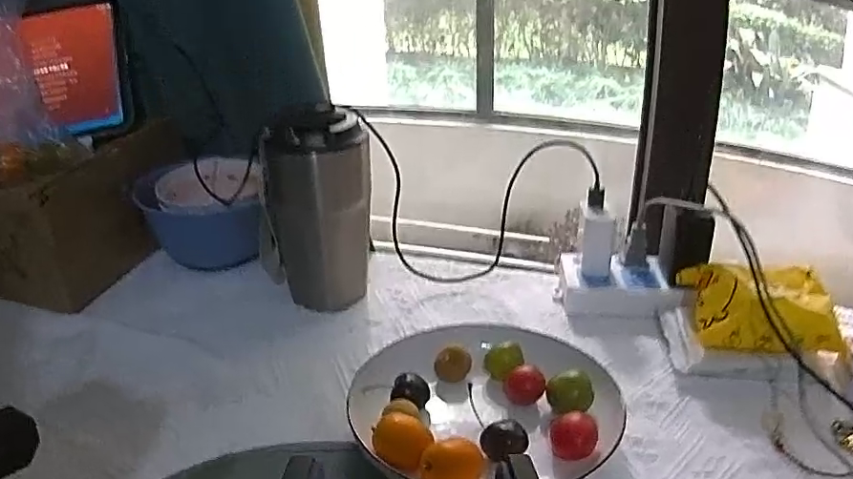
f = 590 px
Q: If the blue bowl located at <202, 226> were nudged toward the picture's centre line, which way would it travel, left or right?
A: right
Q: To check whether a tray fits between them, you run a ruler from the power strip toward the steel tumbler. Which way in the picture does it point, right or left?
A: left
Q: If a crop mistakenly cut the power strip out of the photo, which half was removed, left or right?
A: right
Q: Which side of the frame should the arm head for if it wants to touch the blue bowl located at <202, 226>: right or left?
A: left
